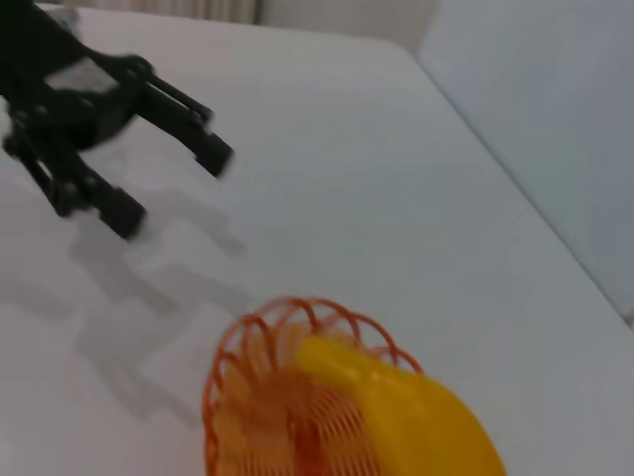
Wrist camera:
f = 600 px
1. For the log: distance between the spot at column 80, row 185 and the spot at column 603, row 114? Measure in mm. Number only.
408
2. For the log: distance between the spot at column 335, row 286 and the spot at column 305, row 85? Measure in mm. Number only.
267
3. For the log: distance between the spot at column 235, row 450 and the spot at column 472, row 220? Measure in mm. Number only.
295
